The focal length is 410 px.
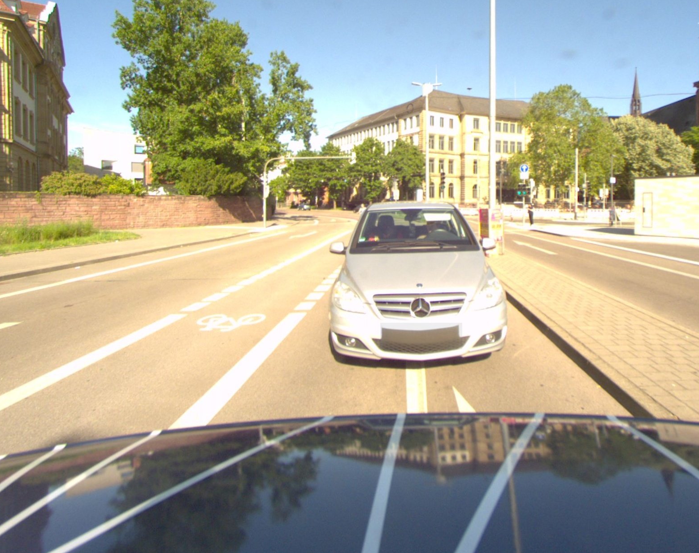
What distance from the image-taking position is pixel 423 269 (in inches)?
163

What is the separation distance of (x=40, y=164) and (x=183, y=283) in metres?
42.7

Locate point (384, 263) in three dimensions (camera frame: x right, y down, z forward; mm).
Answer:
(411, -151, 4368)

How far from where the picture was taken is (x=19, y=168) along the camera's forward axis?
36.2 metres

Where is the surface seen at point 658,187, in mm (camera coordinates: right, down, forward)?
(14545, -4038, 16987)

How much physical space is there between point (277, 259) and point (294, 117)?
23635mm

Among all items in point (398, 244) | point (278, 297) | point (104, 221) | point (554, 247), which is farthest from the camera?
point (104, 221)

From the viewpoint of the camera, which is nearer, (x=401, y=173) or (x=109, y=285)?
(x=109, y=285)

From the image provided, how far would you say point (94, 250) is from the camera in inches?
649

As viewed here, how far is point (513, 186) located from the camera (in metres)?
68.7

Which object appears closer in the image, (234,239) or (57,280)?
(57,280)

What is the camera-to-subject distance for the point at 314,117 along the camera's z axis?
33.4 metres

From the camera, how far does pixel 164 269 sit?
41.0 ft

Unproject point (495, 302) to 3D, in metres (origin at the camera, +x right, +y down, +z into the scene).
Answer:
(1.43, 0.25, 3.87)

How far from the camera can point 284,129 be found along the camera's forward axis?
1378 inches

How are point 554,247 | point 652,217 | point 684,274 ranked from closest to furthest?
point 684,274 < point 554,247 < point 652,217

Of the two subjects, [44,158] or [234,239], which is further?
[44,158]

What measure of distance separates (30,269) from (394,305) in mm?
12534

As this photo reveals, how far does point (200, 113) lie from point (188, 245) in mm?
17005

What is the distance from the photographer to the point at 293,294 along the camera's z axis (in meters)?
8.30

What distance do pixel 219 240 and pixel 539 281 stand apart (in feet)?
56.9

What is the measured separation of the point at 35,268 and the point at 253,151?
862 inches

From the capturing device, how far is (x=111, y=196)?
26.5 metres
